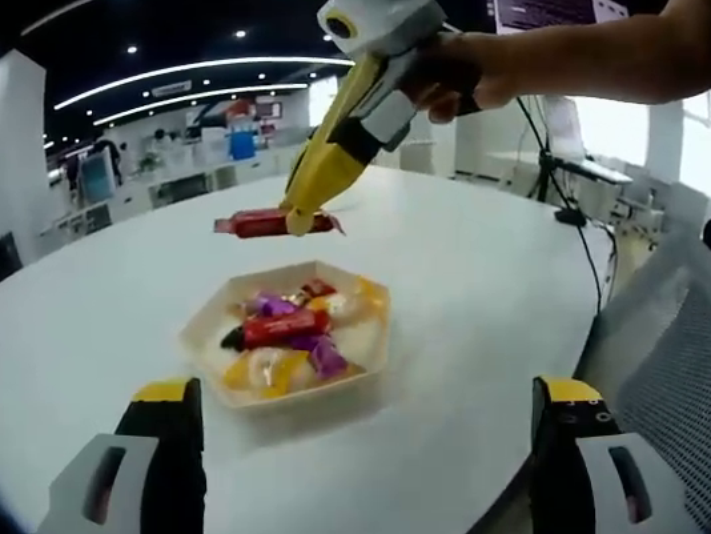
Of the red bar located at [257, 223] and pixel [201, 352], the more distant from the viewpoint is pixel [201, 352].
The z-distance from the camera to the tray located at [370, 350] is 25.5 cm.
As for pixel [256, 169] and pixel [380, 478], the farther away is pixel [256, 169].
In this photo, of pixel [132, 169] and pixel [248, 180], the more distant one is pixel [132, 169].
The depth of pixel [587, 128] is 262.3 cm.
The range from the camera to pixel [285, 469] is 15.4 cm.
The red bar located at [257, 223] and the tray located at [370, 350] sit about 15.3 cm from each other.
